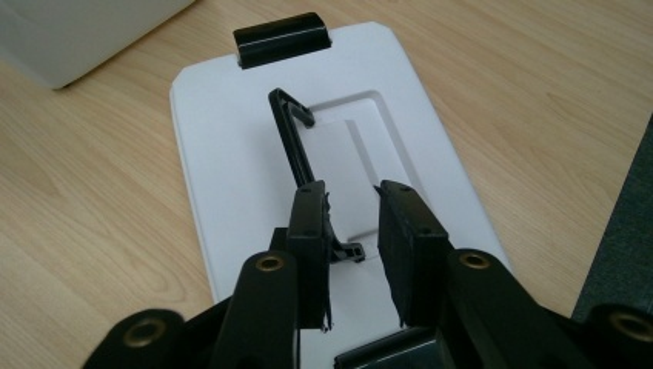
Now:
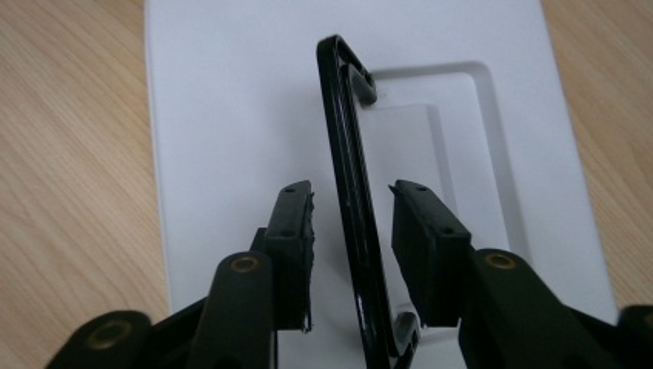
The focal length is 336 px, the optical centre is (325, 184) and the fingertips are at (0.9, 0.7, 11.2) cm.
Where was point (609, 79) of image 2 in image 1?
[463, 83]
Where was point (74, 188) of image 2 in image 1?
[136, 211]
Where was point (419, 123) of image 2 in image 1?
[344, 132]
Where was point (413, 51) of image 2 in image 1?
[334, 89]
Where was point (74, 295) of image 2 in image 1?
[144, 279]
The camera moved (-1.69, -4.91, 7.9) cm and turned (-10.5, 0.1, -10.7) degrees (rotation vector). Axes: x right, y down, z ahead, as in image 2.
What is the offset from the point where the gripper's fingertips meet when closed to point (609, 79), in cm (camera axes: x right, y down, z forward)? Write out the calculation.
Same point in image 1: (463, 83)
Lens distortion: small
Corrected for the turn = (463, 83) rotated by (10.5, -0.1, 10.7) degrees = (495, 42)
Parallax in x = 495 − 609 = -114 px
Pixels from centre = 495 − 325 = 170 px
Depth = (focal length × move right − pixels from centre × move ahead) / parallax = (336 × (-1.69) − 170 × 7.9) / (-114) = (-567.84 − 1343) / (-114) = -1910.84 / (-114) = 16.8 cm
Right of the camera = (x − centre x) × depth / focal length = (609 − 325) × 16.8 / 336 = 14.2 cm
Down from the camera = (y − centre y) × depth / focal length = (79 − 184) × 16.8 / 336 = -5.2 cm
From the fingertips = (right, down, depth) − fingertips = (14.2, -5.2, 16.8) − (0.9, 0.7, 11.2) = (13.3, -5.9, 5.6) cm
Between the fingers? no
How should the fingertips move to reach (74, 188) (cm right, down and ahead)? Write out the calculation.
Same point in image 1: (136, 211)
Lens distortion: small
Corrected for the turn = (136, 211) rotated by (10.5, -0.1, 10.7) degrees = (137, 113)
Parallax in y = 113 − 188 = -75 px
Pixels from centre = 113 − 184 = -71 px
Depth = (focal length × move down − pixels from centre × move ahead) / parallax = (336 × (-4.91) − (-71) × 7.9) / (-75) = (-1649.76 − (-560.9)) / (-75) = -1088.86 / (-75) = 14.5 cm
Right of the camera ≈ -11.0 cm
Down from the camera ≈ 0.2 cm
From the fingertips = (right, down, depth) − fingertips = (-11.0, 0.2, 14.5) − (0.9, 0.7, 11.2) = (-11.9, -0.5, 3.3) cm
Between the fingers? no
